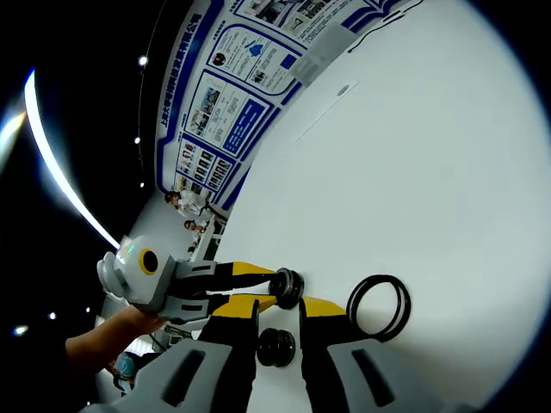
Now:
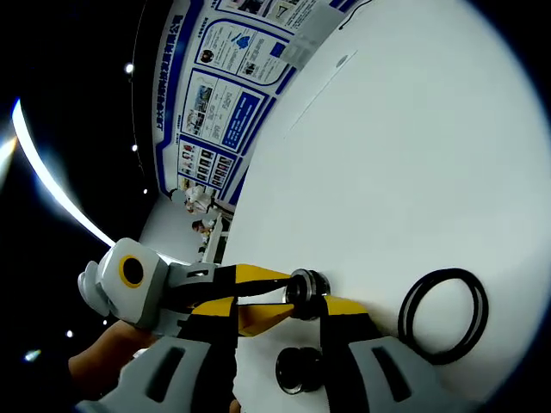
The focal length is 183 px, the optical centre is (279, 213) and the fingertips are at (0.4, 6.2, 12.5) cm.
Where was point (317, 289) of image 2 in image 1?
[293, 284]
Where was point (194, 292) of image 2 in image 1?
[198, 283]
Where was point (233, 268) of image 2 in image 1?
[231, 264]
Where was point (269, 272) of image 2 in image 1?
[259, 268]
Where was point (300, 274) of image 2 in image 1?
[283, 272]
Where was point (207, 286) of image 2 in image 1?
[209, 278]
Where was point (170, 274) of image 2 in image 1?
[177, 268]
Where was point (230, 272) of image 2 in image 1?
[228, 267]
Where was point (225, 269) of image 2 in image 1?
[224, 265]
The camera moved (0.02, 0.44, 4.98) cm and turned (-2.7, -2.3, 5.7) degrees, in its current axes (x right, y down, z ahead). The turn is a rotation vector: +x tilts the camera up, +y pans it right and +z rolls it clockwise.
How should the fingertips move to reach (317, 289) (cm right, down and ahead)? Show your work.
Same point in image 1: (293, 284)
Lens distortion: small
Corrected for the turn = (293, 284) rotated by (2.7, 2.3, -5.7) degrees = (307, 272)
Shift in y = 272 - 289 = -17 px
Pixels from centre = 272 - 213 = 59 px
Depth = (focal length × move down - pixels from centre × move ahead) / shift = (183 × 0.44 - 59 × 4.98) / (-17) = (80.52 - 293.82) / (-17) = -213.3 / (-17) = 12.5 cm
Right of the camera ≈ 2.8 cm
Down from the camera ≈ 5.7 cm
Offset = (right, down, depth) - fingertips = (2.8, 5.7, 12.5) - (0.4, 6.2, 12.5) = (2.4, -0.5, 0.0) cm
Is that point where the fingertips would close? maybe
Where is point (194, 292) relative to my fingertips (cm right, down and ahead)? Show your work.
Same point in image 1: (198, 283)
Lens distortion: too large to triangulate
Estimated depth ≈ 14.7 cm
Right of the camera ≈ -8.0 cm
Down from the camera ≈ 7.5 cm
Offset = (right, down, depth) - fingertips = (-8.0, 7.5, 14.7) - (0.4, 6.2, 12.5) = (-8.4, 1.3, 2.2) cm
Is that point where the fingertips would close? no
